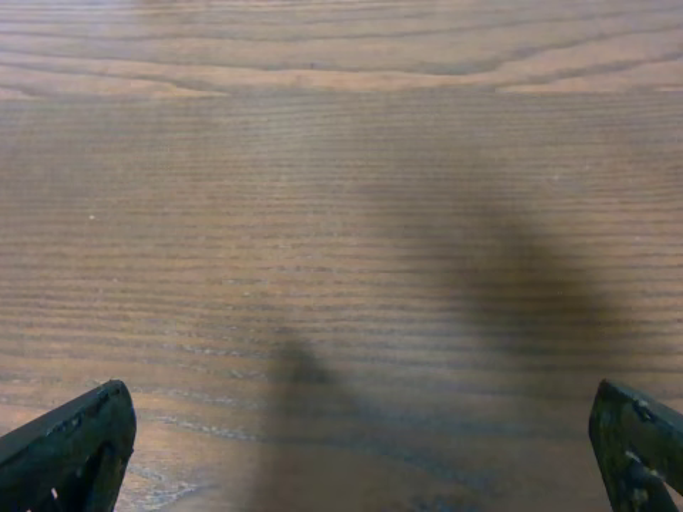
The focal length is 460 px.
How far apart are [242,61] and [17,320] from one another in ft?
0.550

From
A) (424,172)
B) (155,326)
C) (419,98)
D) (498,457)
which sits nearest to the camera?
(498,457)

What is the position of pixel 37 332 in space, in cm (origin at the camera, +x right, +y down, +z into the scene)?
(-11.6, 2.9, 17.8)

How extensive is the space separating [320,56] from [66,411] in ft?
0.738

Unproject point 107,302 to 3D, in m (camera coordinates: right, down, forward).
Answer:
(-0.091, 0.018, 0.183)

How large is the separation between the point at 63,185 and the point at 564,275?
22.2 cm

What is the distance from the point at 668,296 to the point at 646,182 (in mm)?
55

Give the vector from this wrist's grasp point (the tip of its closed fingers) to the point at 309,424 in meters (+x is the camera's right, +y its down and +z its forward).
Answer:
(-0.013, 0.021, 0.058)

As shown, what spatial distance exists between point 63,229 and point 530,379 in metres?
0.199

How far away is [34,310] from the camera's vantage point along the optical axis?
0.183m

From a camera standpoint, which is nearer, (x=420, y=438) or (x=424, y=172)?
(x=420, y=438)

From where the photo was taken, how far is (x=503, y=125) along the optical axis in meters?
0.217

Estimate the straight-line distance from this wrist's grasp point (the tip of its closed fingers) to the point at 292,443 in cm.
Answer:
6.4

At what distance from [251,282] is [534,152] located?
0.138 m

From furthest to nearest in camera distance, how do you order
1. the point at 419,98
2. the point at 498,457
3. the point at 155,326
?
the point at 419,98 → the point at 155,326 → the point at 498,457

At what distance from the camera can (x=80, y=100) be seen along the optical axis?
9.78 inches

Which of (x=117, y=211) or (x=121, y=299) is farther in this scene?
(x=117, y=211)

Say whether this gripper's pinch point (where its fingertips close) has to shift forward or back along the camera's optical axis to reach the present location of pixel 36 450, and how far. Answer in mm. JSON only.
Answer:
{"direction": "back", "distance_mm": 25}

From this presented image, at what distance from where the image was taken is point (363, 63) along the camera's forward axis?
0.813 feet

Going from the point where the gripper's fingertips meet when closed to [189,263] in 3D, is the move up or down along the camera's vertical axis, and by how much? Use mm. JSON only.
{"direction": "up", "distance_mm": 31}

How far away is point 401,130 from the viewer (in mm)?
220

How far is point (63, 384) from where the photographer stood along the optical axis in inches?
6.56

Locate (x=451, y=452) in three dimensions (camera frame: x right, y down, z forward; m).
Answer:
(0.035, 0.062, 0.145)

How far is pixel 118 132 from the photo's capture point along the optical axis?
9.16 inches

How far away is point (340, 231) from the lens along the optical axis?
19.2 centimetres

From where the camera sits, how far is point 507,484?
139 millimetres

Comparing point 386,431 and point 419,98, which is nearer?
point 386,431
